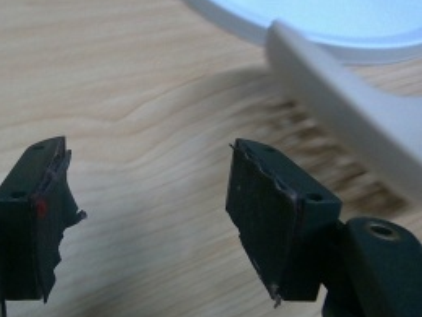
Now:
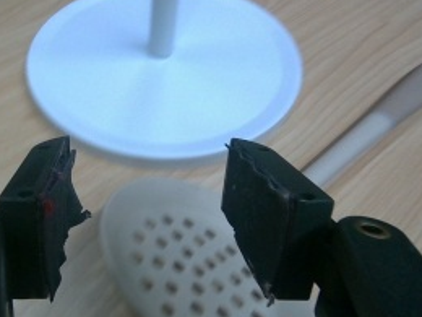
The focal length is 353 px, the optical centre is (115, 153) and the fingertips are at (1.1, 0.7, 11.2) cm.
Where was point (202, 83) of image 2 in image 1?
out of view
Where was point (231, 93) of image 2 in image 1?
[379, 7]
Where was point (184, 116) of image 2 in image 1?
[326, 14]
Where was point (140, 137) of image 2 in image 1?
[280, 19]
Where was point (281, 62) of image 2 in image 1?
out of view
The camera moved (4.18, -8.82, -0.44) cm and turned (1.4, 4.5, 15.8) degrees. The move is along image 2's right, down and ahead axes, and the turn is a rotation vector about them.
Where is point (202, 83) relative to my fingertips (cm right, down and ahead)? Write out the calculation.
Same point in image 1: out of view, so can't triangulate
Estimated depth ~ 25.5 cm
Right of the camera = (x - centre x) * depth / focal length = (202 - 115) * 25.5 / 353 = 6.3 cm
Down from the camera = (y - centre y) * depth / focal length = (83 - 153) * 25.5 / 353 = -5.1 cm
Offset = (right, down, depth) - fingertips = (6.3, -5.1, 25.5) - (1.1, 0.7, 11.2) = (5.2, -5.8, 14.3) cm
Between the fingers? no
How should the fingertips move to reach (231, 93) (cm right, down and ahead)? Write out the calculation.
Same point in image 1: (379, 7)
Lens distortion: small
With the camera's turn undone = (379, 7) rotated by (-1.4, -4.5, -15.8) degrees = (291, -35)
Parallax in y = -35 - 93 = -128 px
Pixels from centre = -35 - 153 = -188 px
Depth = (focal length * move down - pixels from centre * move ahead) / parallax = (353 * (-8.82) - (-188) * (-0.44)) / (-128) = (-3113.46 - 82.72) / (-128) = -3196.18 / (-128) = 25.0 cm
Right of the camera = (x - centre x) * depth / focal length = (231 - 115) * 25.0 / 353 = 8.2 cm
Down from the camera = (y - centre y) * depth / focal length = (93 - 153) * 25.0 / 353 = -4.2 cm
Offset = (right, down, depth) - fingertips = (8.2, -4.2, 25.0) - (1.1, 0.7, 11.2) = (7.1, -4.9, 13.8) cm
Between the fingers? no
